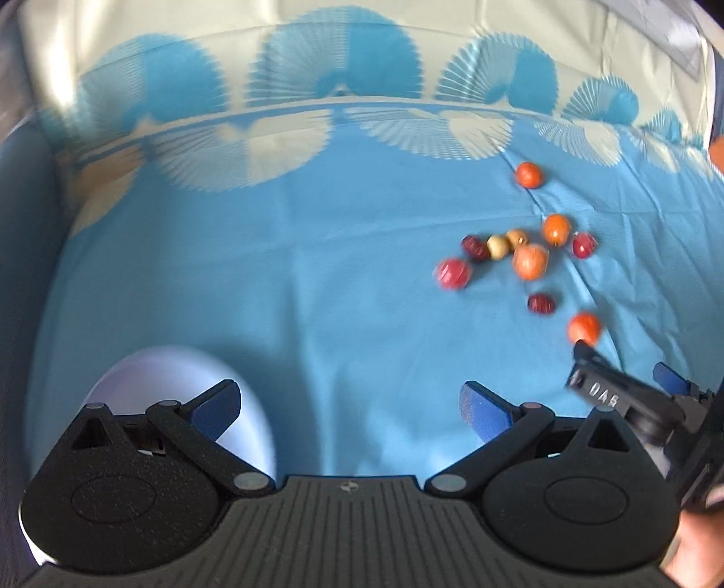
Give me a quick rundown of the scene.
A blue cloth with a fan-like pattern along its far side covers the work surface. Small round red, orange and brownish items are scattered on the right, and a pale round dish sits at lower left. Black gripper fingers show along the bottom, with another dark mechanism at the right edge.
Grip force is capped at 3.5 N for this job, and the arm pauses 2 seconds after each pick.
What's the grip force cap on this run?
The grip force is capped at 3.5 N.
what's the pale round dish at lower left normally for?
Holding or serving food
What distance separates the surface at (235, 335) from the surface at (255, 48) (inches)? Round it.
15
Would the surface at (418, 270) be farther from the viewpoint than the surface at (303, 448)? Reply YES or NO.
YES
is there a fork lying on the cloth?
No, there's no fork in view.
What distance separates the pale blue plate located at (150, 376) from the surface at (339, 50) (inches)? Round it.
18
